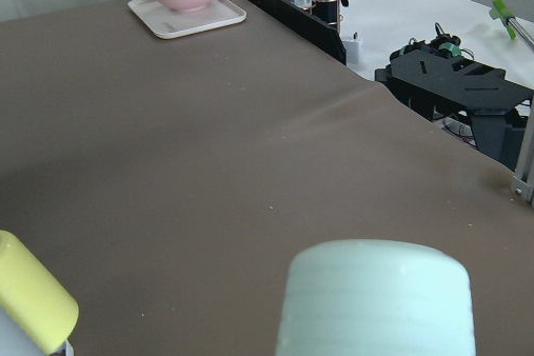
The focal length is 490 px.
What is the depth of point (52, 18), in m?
1.225
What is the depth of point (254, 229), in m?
0.577
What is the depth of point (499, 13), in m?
1.190
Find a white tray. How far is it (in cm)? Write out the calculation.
Pixel: (162, 21)
Opposite edges: (139, 17), (246, 16)
Apparent span = sqrt((246 - 139)**2 + (17 - 16)**2) = 107 px
Physical span ~ 26.3 cm
Depth = focal length * physical span / apparent span = 490 * 26.3 / 107 = 120.4 cm
